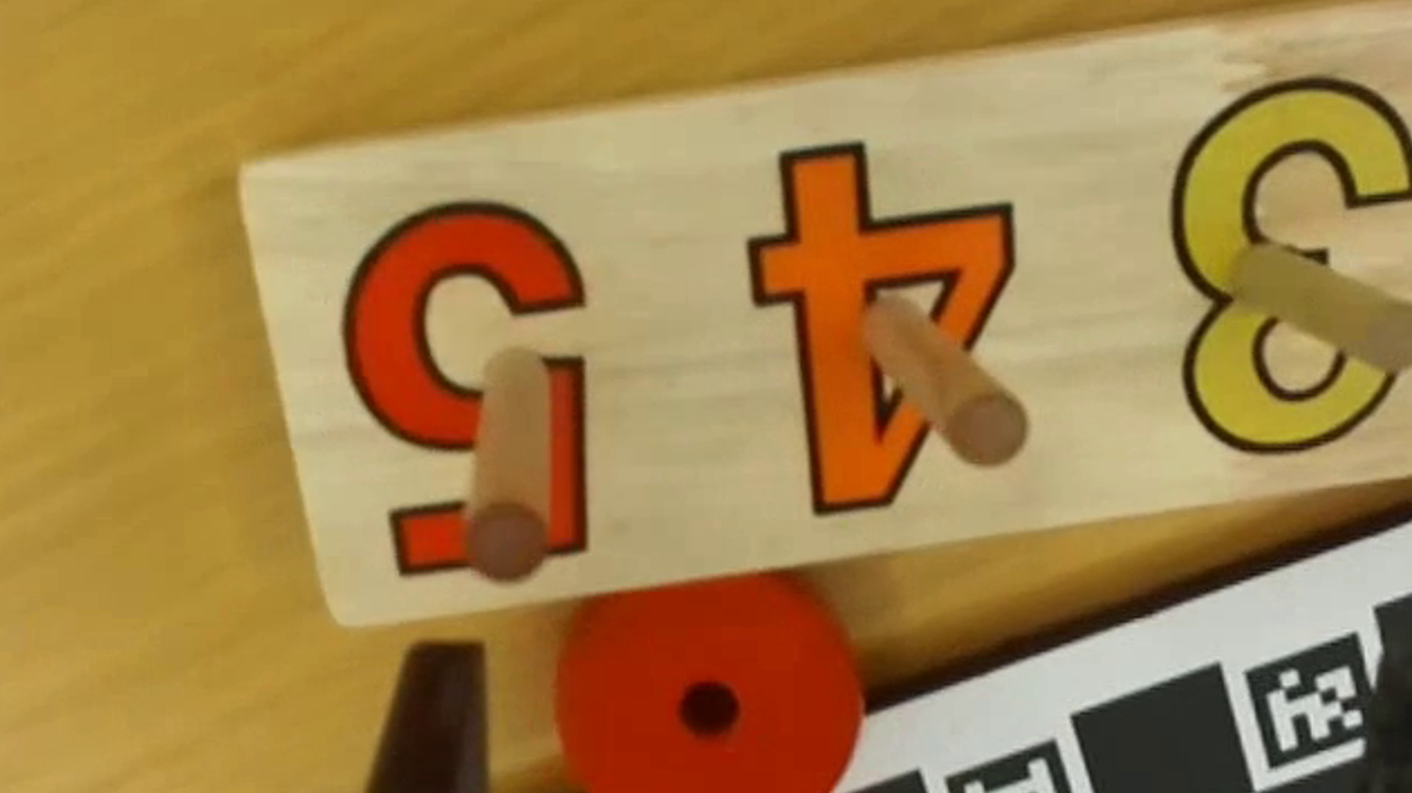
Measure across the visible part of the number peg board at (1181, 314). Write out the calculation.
Physical size ≈ 5.4 cm
Edges: (1140, 31), (1209, 506)
Size in the image = √((1209 − 1140)² + (506 − 31)²) = 480 px
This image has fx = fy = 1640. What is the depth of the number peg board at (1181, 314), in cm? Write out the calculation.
Depth = focal length × physical size / size in the image = 1640 × 5.4 / 480 = 18.4 cm
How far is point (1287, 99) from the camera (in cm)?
17.3
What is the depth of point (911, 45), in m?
0.181
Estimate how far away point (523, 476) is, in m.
0.140
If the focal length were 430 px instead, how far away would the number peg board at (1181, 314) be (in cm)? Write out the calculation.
Depth = focal length × physical size / size in the image = 430 × 5.4 / 480 = 4.8 cm
